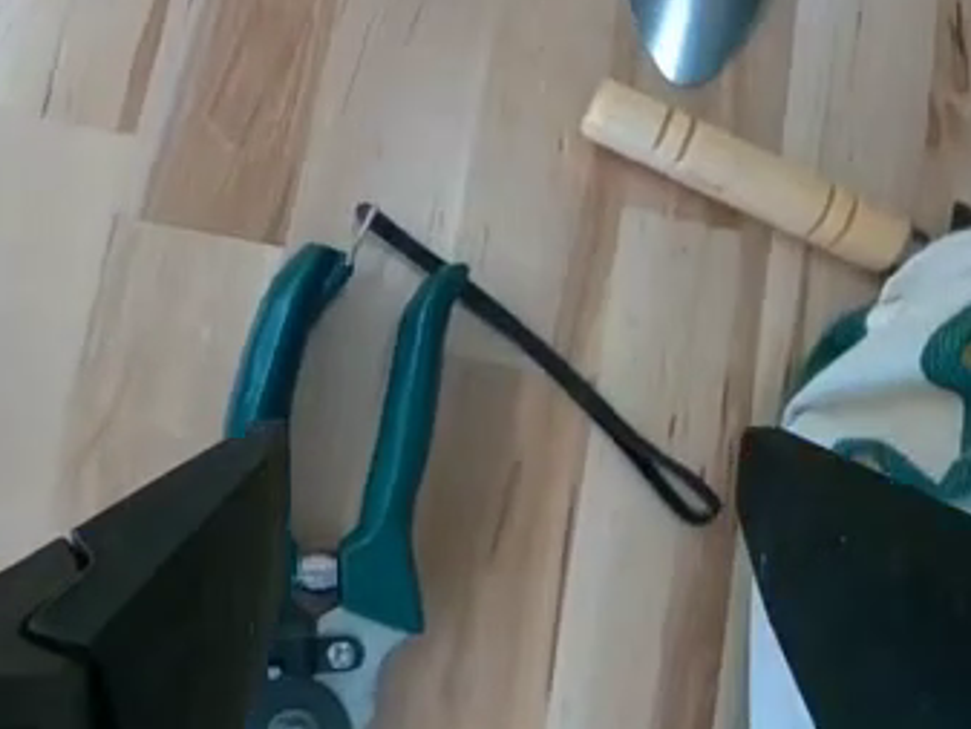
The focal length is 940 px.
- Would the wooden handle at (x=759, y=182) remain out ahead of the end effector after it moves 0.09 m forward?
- yep
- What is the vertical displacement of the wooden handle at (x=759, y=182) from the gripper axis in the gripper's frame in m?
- up: 0.004 m
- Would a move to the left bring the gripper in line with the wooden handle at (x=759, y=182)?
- nope
